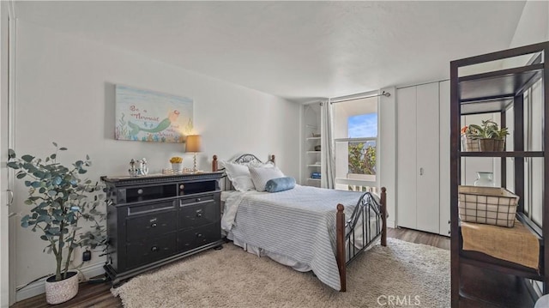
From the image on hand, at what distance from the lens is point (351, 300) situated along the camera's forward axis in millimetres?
2016

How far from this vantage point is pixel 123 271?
7.46ft

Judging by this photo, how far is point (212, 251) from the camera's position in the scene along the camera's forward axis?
300 centimetres

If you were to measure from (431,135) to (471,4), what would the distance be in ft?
7.74

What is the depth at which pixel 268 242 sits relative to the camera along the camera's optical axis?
2697mm

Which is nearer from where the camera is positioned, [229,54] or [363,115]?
[229,54]

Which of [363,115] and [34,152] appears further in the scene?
[363,115]

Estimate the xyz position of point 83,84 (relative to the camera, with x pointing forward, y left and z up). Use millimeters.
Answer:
(2430, 1975, 719)

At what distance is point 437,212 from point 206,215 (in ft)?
11.6

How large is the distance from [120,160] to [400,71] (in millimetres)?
3807

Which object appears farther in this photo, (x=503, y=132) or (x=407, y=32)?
(x=407, y=32)

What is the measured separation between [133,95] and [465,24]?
3438 mm

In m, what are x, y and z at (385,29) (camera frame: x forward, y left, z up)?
(2.18, -1.03, 1.16)

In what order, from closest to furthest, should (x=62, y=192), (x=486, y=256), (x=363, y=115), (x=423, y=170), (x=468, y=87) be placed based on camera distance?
(x=486, y=256), (x=468, y=87), (x=62, y=192), (x=423, y=170), (x=363, y=115)

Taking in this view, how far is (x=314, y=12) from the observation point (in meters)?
1.92

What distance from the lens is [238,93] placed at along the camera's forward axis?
4035 mm

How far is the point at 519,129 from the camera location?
176 centimetres

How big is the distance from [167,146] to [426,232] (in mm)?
4173

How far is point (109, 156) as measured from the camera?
8.53 ft

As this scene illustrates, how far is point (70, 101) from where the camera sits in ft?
7.72

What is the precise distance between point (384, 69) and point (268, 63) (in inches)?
63.2

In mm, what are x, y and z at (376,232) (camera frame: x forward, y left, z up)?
(3053, -1322, -1026)

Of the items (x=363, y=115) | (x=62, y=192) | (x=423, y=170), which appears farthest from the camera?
(x=363, y=115)
